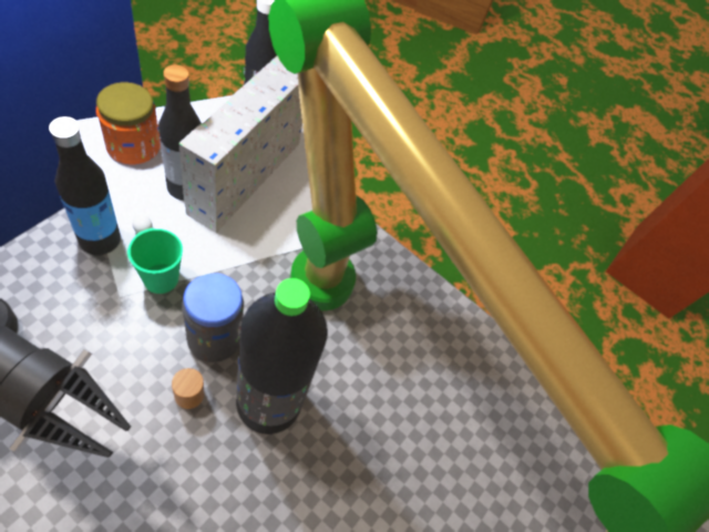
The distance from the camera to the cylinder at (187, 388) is 72.6 centimetres.
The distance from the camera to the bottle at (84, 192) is 72.9 centimetres.
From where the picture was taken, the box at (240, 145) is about 80.8 centimetres away.
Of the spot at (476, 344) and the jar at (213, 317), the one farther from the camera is the spot at (476, 344).
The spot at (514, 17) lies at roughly 260.6 centimetres from the camera.
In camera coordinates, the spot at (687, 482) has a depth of 44.9 centimetres.
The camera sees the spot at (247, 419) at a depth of 73.7 centimetres.
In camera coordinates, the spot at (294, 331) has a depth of 54.6 centimetres.
